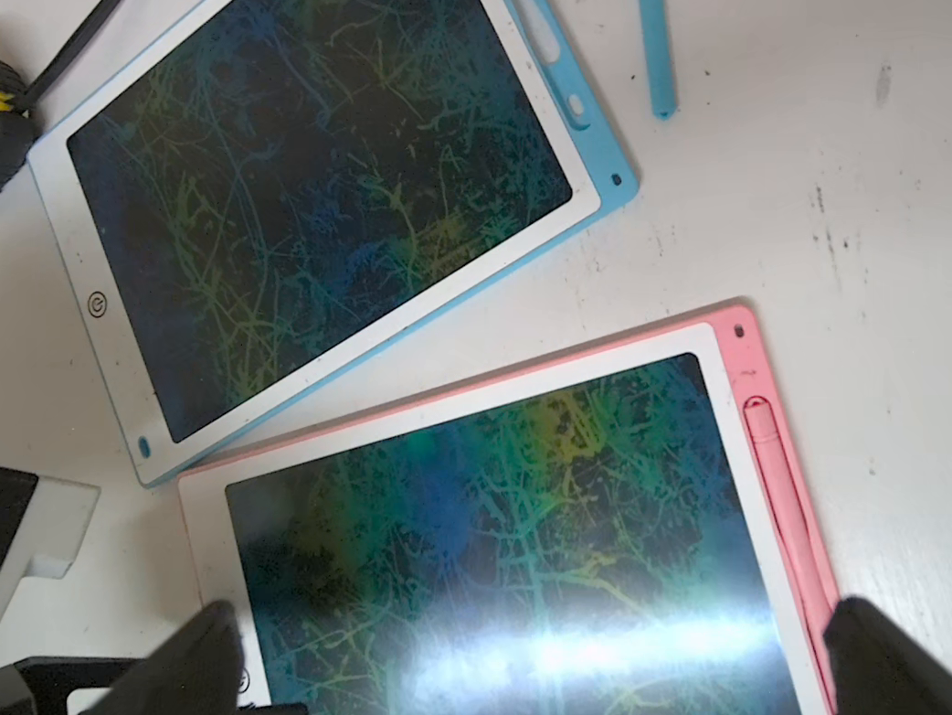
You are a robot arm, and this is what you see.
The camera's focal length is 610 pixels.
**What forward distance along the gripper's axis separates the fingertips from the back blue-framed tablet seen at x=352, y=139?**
21.5 cm

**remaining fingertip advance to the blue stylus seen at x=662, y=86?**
18.6 cm

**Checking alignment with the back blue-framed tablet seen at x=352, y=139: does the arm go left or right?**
left

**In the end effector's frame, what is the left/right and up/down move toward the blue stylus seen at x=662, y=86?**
right by 5.5 cm and up by 4.9 cm

